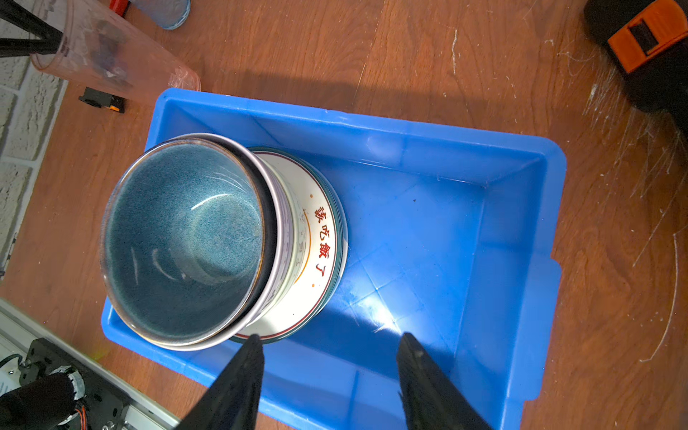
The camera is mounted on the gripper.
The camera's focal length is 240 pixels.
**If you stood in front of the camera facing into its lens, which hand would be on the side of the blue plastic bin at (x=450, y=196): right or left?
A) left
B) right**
A

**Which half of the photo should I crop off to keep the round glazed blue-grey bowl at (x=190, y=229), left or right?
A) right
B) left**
A

